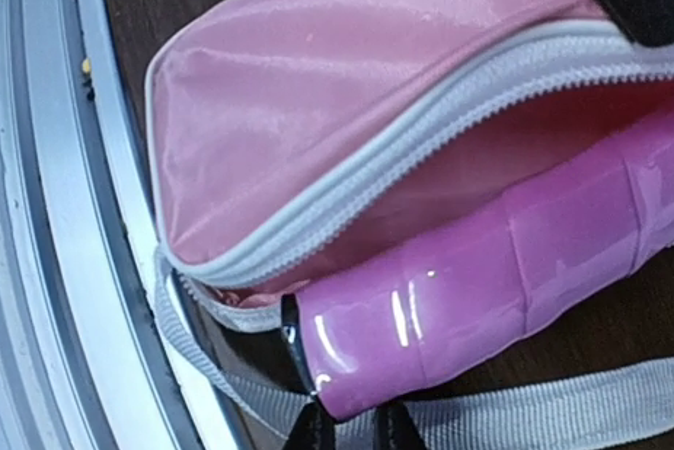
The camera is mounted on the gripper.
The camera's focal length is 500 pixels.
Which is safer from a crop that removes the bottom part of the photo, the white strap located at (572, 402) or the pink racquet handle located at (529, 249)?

the pink racquet handle

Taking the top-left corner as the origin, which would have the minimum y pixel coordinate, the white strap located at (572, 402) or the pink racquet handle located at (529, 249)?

the pink racquet handle

